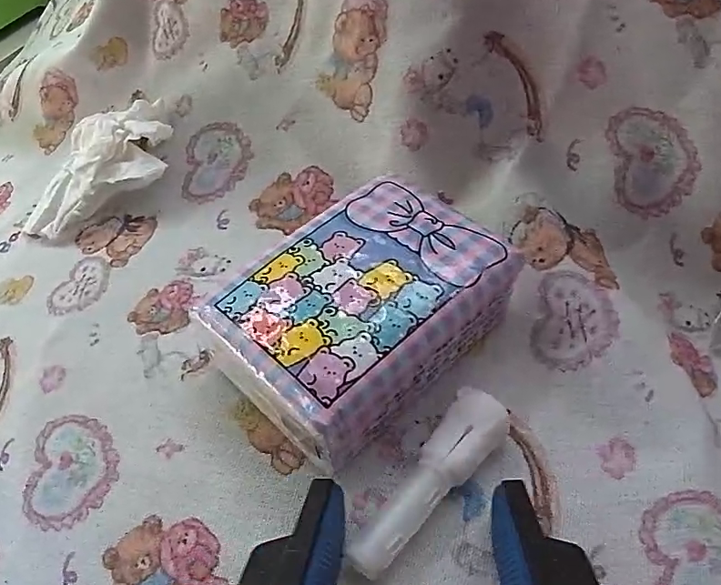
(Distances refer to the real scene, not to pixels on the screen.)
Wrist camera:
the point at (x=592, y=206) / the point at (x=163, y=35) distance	19.5 centimetres
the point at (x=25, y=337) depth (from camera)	17.4 centimetres
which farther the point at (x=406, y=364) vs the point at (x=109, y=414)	the point at (x=109, y=414)
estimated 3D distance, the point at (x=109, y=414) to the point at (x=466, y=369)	10.4 centimetres
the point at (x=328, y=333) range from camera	12.7 centimetres
